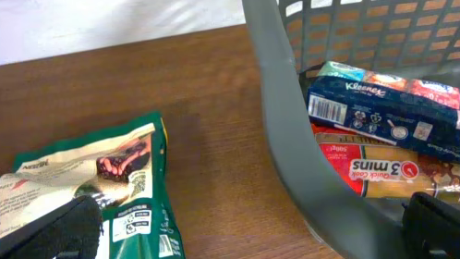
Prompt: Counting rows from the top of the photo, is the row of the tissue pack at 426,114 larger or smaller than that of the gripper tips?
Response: smaller

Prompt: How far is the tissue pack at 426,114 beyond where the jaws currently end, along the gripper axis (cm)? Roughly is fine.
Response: 21 centimetres

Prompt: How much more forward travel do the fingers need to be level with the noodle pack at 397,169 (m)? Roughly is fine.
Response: 0.19 metres

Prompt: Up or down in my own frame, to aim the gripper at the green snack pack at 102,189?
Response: down

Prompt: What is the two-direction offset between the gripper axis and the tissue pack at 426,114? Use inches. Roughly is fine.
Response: 7 inches to the right; 3 inches down

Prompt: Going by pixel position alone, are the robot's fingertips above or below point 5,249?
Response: above

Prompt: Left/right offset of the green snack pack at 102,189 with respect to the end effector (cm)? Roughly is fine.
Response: 17 centimetres to the left

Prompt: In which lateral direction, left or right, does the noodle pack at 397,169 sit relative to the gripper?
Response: right

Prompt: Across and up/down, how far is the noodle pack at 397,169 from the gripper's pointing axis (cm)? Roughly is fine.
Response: 15 centimetres to the right; 14 centimetres down

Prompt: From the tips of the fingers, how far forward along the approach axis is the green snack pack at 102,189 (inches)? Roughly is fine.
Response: 7 inches

